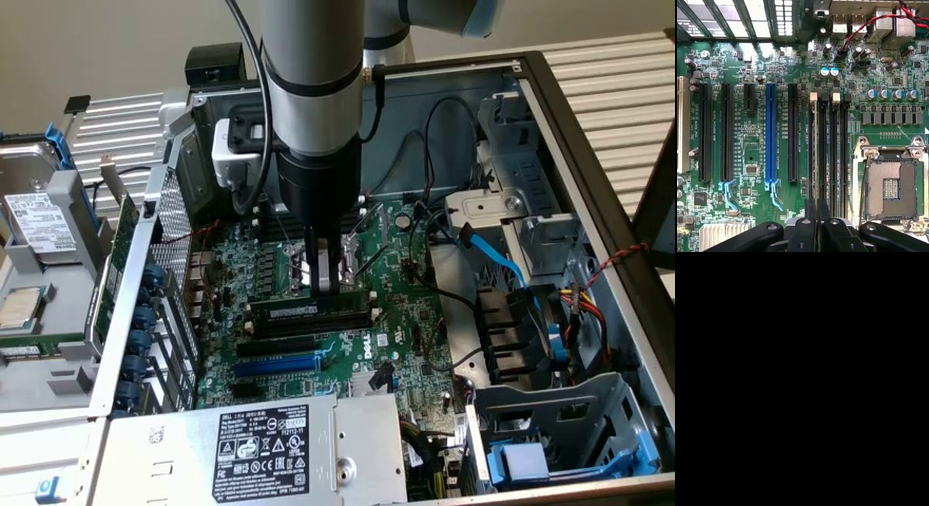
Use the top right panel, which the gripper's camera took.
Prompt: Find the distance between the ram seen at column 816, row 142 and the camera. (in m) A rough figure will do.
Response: 0.19 m.

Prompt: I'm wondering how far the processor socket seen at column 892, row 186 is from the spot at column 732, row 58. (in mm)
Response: 198 mm.

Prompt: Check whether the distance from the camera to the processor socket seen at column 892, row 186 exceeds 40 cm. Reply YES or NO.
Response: NO.

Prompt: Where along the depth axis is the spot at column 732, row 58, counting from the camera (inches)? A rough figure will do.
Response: 8 in.

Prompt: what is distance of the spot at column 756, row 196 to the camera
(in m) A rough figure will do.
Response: 0.19 m.

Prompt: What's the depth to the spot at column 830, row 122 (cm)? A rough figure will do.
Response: 20 cm.

